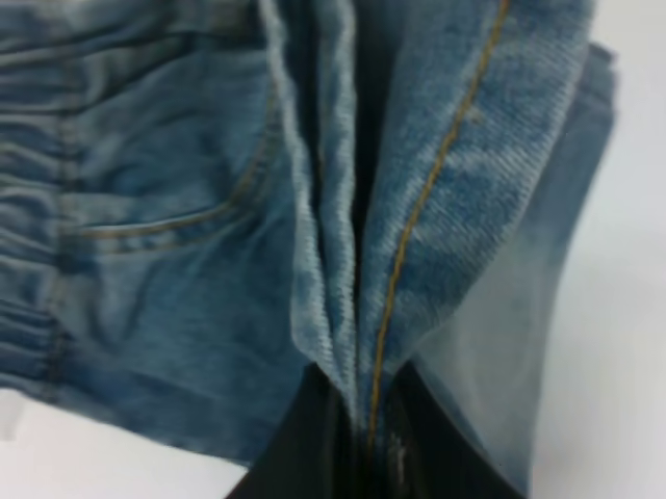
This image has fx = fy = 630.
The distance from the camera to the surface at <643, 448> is 36.1 cm.
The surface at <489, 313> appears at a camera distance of 31.6 cm.
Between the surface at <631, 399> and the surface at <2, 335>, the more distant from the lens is the surface at <631, 399>.
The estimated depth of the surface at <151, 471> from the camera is 28.1 cm.
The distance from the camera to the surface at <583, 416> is 34.6 cm.
